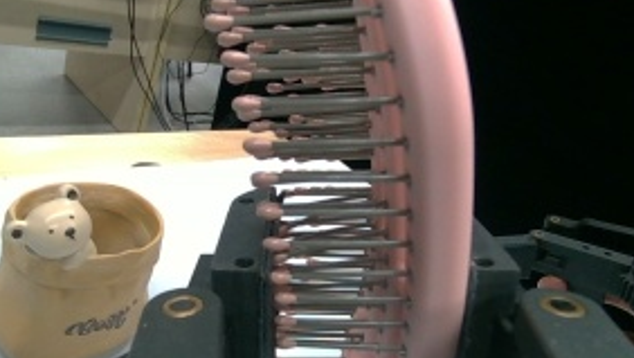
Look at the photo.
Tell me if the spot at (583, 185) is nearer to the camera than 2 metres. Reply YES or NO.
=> YES
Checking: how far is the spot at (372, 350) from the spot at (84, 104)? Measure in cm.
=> 200.0
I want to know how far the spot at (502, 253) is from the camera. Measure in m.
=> 0.085
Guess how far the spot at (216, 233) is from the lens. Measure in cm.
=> 41.5
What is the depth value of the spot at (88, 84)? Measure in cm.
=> 188.6
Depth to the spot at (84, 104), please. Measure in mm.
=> 1838
